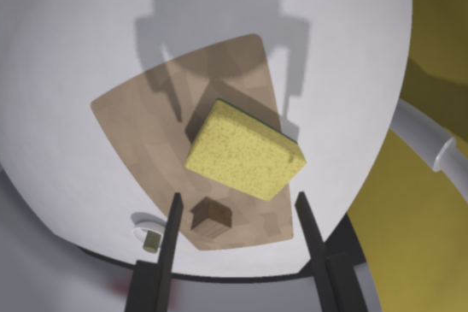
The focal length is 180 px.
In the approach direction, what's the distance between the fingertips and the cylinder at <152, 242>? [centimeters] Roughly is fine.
5
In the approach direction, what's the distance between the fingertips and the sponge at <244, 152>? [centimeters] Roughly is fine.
4
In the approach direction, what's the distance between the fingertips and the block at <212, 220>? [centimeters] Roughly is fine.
5
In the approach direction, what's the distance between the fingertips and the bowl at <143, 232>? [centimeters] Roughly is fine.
8
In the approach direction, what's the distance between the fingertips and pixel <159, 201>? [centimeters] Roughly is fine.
8
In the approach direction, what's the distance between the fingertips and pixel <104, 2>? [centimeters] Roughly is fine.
8
